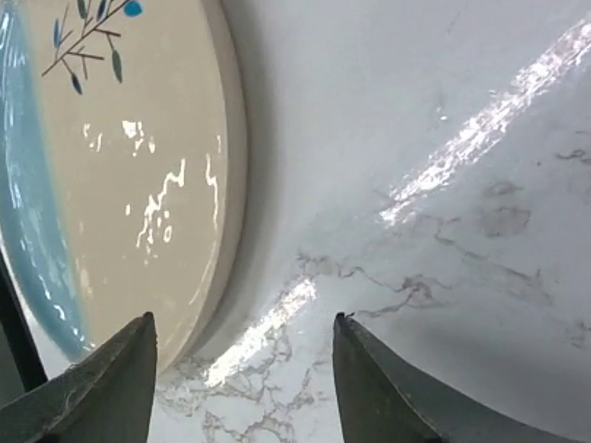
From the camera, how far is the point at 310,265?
0.175 meters

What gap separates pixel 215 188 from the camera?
0.188 meters

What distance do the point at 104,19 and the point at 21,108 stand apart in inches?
3.66

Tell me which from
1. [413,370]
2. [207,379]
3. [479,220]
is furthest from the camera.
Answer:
[207,379]

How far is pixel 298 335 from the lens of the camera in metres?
0.182

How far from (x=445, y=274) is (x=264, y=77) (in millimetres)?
83

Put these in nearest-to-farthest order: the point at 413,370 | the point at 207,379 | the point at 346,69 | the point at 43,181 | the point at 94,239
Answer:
1. the point at 413,370
2. the point at 346,69
3. the point at 207,379
4. the point at 94,239
5. the point at 43,181

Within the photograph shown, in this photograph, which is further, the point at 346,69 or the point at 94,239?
the point at 94,239

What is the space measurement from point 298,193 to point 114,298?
114mm

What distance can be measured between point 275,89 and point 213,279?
0.215 feet

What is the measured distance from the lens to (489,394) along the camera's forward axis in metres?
0.139

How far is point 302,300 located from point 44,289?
7.01 inches

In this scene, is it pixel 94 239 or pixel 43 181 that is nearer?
pixel 94 239

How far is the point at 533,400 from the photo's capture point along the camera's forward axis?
132 millimetres

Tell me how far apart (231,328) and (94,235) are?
9.0 cm

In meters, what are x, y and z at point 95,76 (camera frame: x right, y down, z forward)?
(-0.085, -0.062, 0.240)

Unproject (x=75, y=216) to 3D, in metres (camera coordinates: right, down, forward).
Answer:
(-0.105, -0.002, 0.265)

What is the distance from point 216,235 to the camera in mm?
189

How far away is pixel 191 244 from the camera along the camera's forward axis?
0.656 ft

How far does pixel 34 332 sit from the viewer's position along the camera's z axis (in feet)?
1.102

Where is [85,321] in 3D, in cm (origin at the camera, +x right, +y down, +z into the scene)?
(-10.2, 4.9, 26.8)

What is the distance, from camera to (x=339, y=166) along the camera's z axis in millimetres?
165

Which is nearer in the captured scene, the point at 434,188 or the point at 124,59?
the point at 434,188
